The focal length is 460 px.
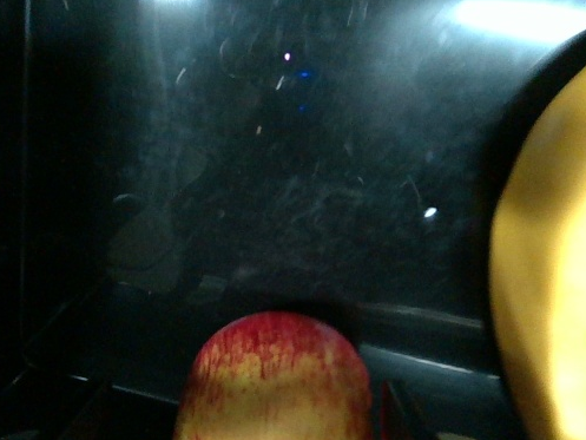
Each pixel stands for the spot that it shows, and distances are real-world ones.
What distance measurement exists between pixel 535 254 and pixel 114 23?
147 millimetres

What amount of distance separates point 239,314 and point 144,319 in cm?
4.0

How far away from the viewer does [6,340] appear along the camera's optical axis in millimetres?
185

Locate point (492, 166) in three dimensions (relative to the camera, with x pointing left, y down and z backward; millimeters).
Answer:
(-66, -18, -155)

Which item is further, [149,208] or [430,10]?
[149,208]

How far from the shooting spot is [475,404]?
18.6 centimetres

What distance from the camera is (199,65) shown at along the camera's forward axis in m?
0.150

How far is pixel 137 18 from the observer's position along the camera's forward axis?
0.480 ft

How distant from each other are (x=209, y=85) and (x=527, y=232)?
10.9cm

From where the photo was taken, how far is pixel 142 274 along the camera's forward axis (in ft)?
0.583

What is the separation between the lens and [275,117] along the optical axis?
15.4 cm

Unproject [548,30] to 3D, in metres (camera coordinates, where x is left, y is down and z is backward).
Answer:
(-0.076, -0.057, -0.140)

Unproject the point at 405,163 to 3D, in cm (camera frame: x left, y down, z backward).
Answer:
(-3.8, -1.9, -15.6)

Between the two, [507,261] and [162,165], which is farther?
[162,165]

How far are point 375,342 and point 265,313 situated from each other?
0.048 metres

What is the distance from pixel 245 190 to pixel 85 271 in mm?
75

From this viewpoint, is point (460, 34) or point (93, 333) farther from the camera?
point (93, 333)

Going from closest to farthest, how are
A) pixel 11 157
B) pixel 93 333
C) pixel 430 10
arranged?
1. pixel 430 10
2. pixel 11 157
3. pixel 93 333

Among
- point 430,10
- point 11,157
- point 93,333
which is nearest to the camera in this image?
point 430,10

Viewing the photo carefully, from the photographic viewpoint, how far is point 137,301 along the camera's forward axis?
18.2 centimetres

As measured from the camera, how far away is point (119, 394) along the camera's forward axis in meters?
0.196

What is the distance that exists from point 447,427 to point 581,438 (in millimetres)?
60

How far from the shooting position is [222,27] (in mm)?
146
